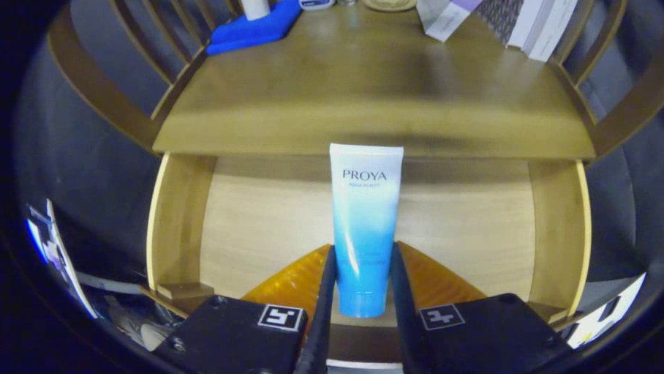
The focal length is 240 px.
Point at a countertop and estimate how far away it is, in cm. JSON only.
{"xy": [368, 98], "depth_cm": 21.9}
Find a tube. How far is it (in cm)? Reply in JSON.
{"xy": [366, 230], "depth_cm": 12.0}
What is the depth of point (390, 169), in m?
0.12
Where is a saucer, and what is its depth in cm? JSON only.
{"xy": [390, 8], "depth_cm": 29.7}
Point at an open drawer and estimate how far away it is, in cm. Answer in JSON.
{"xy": [181, 216], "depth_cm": 22.7}
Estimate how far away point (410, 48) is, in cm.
25.7
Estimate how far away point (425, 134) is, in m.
0.20
